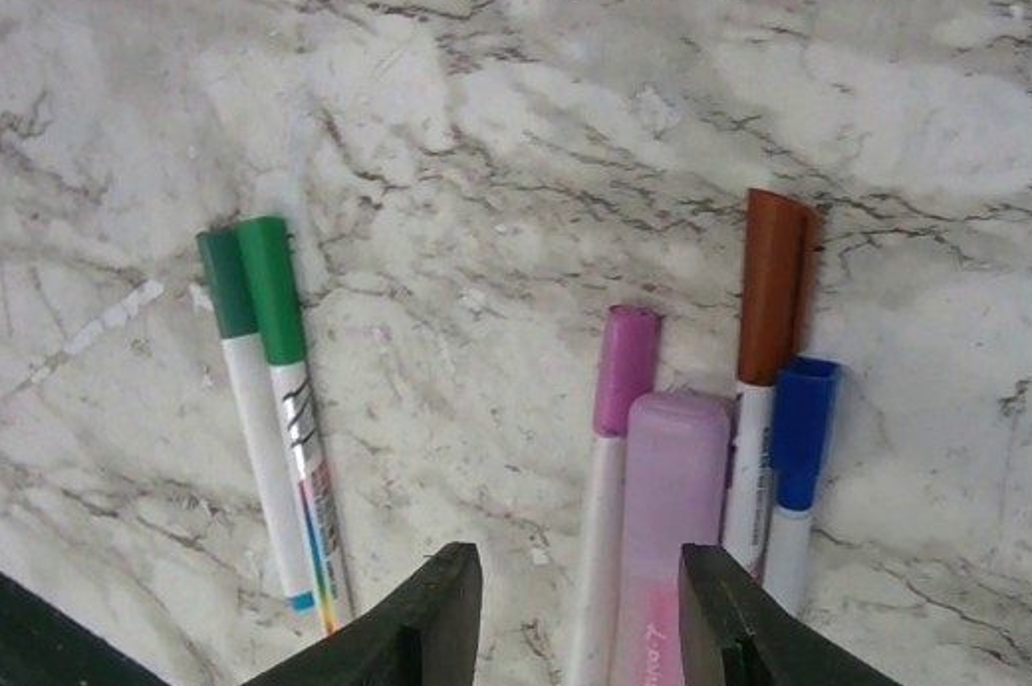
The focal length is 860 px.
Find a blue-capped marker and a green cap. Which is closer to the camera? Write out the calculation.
Blue-capped marker: at (804, 391), depth ≈ 18.4 cm
Green cap: at (260, 232), depth ≈ 23.4 cm
Compare the depths: 18.4 < 23.4
Answer: blue-capped marker
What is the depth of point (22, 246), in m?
0.290
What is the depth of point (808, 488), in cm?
19.6
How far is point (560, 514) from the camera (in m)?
0.238
